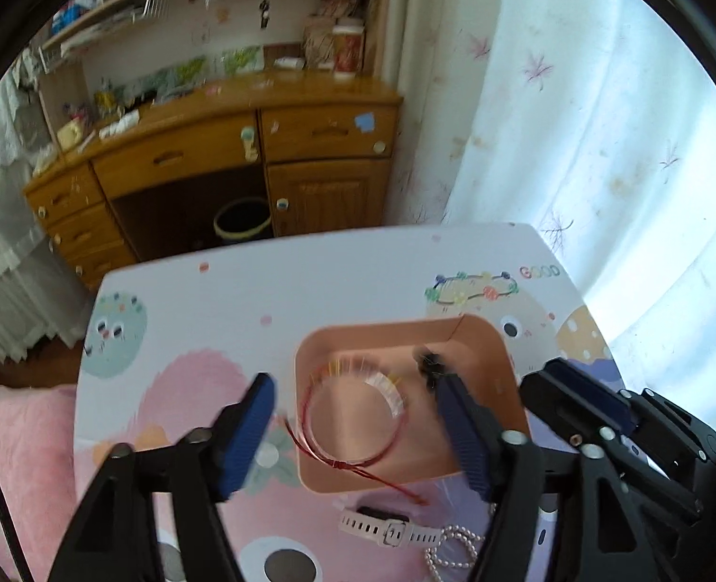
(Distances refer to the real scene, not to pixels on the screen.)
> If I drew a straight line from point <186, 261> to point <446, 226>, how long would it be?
34.9 centimeters.
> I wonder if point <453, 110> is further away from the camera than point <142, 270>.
Yes.
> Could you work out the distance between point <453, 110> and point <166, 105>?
76.9 centimeters.
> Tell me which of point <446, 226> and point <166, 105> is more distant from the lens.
Point <166, 105>.
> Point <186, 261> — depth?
31.9 centimeters.
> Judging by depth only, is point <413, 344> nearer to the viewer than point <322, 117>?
Yes.
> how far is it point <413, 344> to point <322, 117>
58.6 centimeters.
